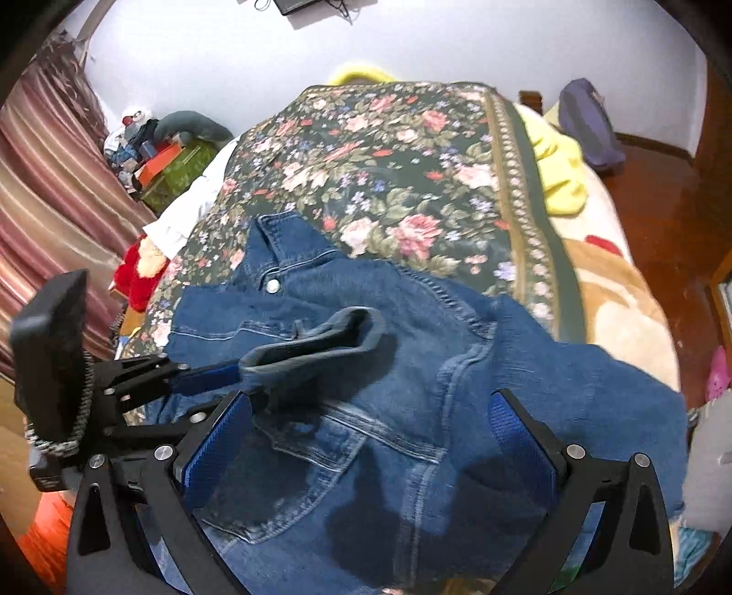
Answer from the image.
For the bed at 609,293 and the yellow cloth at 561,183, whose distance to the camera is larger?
The yellow cloth

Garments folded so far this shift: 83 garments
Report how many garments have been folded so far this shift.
83 garments

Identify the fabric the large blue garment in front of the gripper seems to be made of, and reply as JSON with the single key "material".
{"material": "denim"}

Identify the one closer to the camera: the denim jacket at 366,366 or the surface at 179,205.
The denim jacket at 366,366

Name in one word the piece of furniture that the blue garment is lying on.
Bed

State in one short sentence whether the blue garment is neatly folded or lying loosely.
The blue garment is lying loosely and is not neatly folded.

